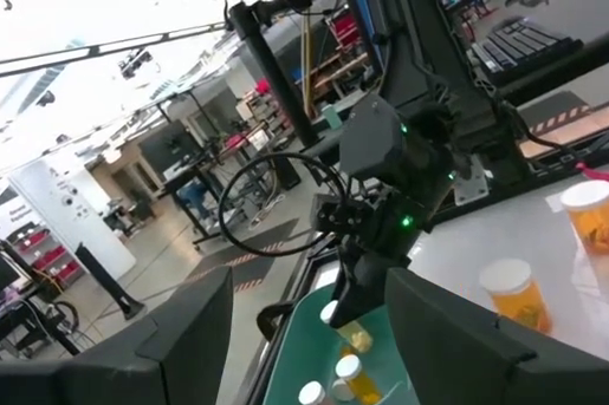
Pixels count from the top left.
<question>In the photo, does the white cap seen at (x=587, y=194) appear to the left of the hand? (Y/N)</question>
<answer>N</answer>
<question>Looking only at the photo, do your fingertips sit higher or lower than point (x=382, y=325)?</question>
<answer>In the photo, the fingertips appear higher than point (x=382, y=325).</answer>
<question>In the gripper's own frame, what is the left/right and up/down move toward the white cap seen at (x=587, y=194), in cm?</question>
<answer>Shift 30.6 cm right and 5.6 cm down.</answer>
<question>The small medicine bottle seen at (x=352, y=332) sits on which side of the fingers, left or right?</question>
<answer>Should be right.</answer>
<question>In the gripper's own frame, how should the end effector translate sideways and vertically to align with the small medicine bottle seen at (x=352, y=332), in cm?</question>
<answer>Move 7.7 cm right and 22.1 cm down.</answer>
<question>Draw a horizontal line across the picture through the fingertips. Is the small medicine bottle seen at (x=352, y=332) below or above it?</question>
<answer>In the picture, the small medicine bottle seen at (x=352, y=332) is below the fingertips.</answer>
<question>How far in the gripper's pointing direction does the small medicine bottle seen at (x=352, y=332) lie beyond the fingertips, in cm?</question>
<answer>About 27.3 cm, forward only.</answer>
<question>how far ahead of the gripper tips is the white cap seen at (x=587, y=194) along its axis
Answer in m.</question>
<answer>Roughly 0.276 m.</answer>
